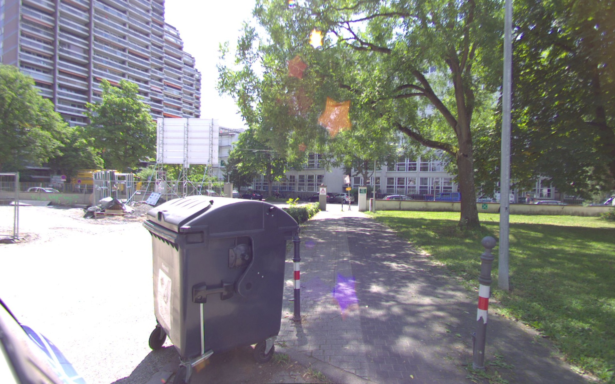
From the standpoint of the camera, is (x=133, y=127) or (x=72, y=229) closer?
(x=72, y=229)

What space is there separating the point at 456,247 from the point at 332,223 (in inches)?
238

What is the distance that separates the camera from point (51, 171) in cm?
5905

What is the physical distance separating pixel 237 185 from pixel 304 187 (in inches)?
442

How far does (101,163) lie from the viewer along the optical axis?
52.4 m

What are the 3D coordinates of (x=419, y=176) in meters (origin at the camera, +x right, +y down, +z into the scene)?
(19.19, -2.33, 52.38)

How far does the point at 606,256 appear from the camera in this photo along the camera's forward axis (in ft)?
21.3

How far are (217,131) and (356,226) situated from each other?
16.6 meters

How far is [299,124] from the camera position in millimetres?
9245

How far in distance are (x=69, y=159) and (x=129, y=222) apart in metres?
40.0

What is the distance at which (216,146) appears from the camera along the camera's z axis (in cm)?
2491

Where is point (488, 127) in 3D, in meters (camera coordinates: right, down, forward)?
(8.94, -2.99, 15.37)

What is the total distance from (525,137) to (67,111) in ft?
252

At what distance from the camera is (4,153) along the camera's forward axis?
29647mm

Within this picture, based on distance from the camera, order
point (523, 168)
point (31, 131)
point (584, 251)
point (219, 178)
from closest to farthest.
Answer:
point (584, 251) < point (523, 168) < point (31, 131) < point (219, 178)

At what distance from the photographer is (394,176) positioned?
5454 cm

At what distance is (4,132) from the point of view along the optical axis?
30522mm

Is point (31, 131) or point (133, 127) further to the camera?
point (31, 131)

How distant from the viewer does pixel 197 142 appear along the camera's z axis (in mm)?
25030

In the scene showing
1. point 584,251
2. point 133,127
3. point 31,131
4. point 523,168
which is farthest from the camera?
point 31,131

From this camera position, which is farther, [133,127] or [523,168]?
[133,127]

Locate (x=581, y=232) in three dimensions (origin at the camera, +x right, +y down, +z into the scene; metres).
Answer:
(9.36, 1.36, 10.72)

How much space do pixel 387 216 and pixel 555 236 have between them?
8.37m
